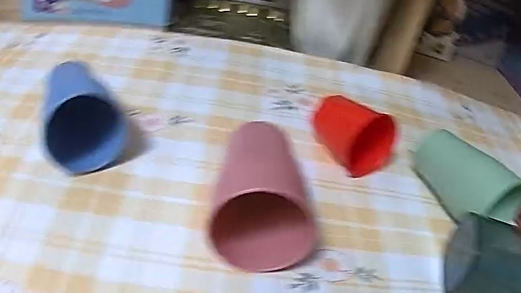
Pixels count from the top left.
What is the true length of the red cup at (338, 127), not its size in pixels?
Approx. 8.2 centimetres.

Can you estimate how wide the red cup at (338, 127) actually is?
Approx. 5.8 centimetres.

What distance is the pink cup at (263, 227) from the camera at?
Approx. 30.1 centimetres.

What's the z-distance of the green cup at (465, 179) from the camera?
Approx. 34.4 centimetres.

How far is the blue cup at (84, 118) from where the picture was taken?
Approx. 32.7 centimetres.

